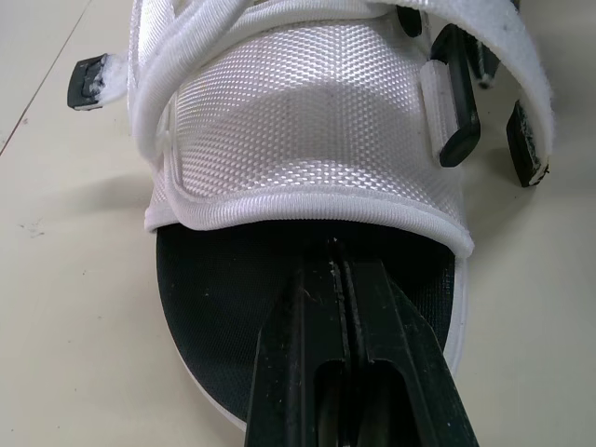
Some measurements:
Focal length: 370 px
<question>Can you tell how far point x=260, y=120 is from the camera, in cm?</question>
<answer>8.6 cm.</answer>
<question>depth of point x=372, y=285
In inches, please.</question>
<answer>2.8 in.</answer>
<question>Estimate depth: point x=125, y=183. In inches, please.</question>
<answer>6.6 in.</answer>
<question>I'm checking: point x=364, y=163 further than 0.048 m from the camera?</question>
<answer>Yes.</answer>
